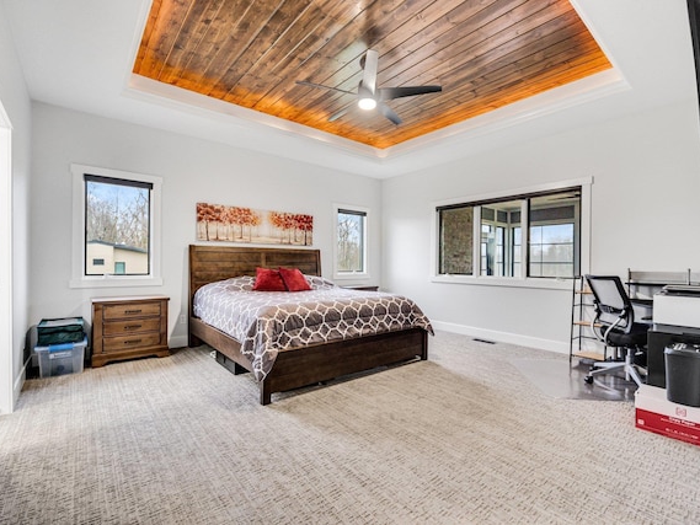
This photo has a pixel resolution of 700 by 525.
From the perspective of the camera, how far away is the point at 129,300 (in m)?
3.89

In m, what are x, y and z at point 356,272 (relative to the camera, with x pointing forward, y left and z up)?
(6.51, -0.12, -0.18)

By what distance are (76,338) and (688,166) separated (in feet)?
20.3

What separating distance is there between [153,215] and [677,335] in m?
5.26

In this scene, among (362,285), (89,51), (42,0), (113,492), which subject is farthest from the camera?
(362,285)

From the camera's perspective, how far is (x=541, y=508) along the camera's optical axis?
159 cm

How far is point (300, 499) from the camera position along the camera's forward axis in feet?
5.51

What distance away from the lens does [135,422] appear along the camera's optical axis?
97.8 inches

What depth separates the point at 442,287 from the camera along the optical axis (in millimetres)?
5682

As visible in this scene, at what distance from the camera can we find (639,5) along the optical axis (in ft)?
7.20

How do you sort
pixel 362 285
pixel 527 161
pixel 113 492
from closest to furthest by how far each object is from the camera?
pixel 113 492
pixel 527 161
pixel 362 285

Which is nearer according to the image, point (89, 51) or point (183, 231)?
point (89, 51)

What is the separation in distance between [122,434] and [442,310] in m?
4.48

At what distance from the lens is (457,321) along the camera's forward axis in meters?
5.45

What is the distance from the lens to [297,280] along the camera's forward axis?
4697mm

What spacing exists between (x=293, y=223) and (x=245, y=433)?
12.1 ft

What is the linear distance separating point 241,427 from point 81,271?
294cm

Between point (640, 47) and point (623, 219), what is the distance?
1855 millimetres

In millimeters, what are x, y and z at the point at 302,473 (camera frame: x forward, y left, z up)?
(1884, 252, -1116)

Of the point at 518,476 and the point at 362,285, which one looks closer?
the point at 518,476

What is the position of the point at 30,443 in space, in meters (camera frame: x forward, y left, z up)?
(2.19, 1.93, -1.09)

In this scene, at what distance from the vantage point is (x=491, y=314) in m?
4.99
